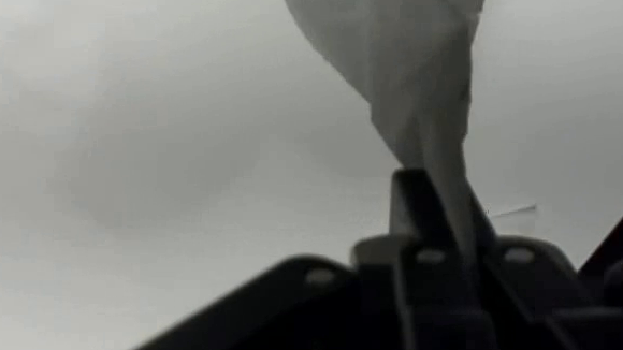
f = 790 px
distant one of the surface at <35, 135>, the surface at <453, 205>: surface at <35, 135>
depth of the surface at <92, 332> (inches): 30
viewer distance to the surface at <580, 305> (inches): 4
the surface at <192, 234> distance from lens (inches): 27
the surface at <57, 189> z distance from camera (inches): 25
the surface at <549, 33> depth (inches): 23
the surface at <92, 332> distance from the surface at <192, 234> (inches): 6
Euclidean distance the surface at <453, 205> to the surface at <549, 33> (inches): 19
